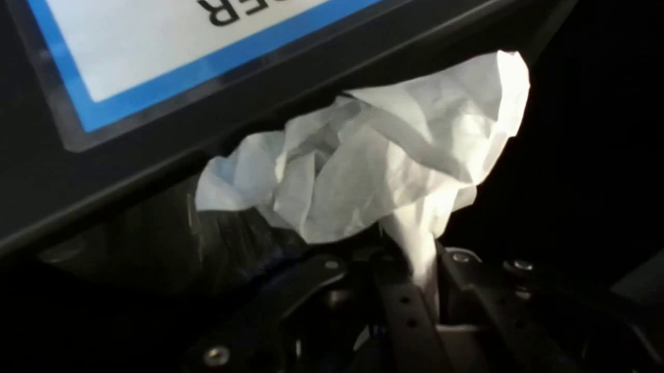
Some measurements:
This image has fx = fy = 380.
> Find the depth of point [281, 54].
Roughly 15.5 cm.
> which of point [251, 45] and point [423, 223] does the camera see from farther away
Point [251, 45] is more distant.
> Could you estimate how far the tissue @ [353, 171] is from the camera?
Approximately 13.6 cm.
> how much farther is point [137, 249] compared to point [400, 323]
That's about 18.6 cm.
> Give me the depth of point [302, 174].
About 14.0 cm.
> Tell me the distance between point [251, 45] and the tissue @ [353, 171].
Close to 6.9 cm.
